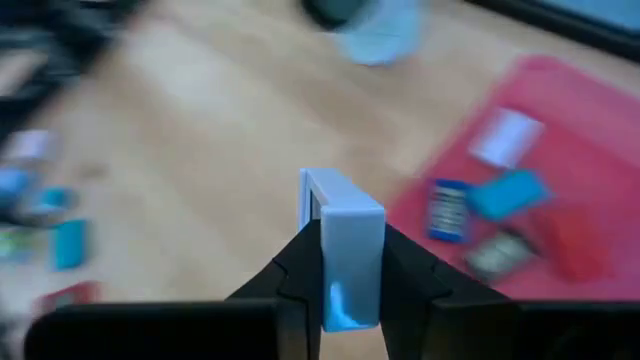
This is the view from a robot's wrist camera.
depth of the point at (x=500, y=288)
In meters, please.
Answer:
0.309m
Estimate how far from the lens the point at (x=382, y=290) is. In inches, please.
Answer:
3.4in
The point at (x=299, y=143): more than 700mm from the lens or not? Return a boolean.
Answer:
false
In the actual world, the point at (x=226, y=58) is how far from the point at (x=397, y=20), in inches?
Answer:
10.0in
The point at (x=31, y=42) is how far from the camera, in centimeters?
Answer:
55.7cm
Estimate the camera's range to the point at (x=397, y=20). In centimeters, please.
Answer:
42.1cm
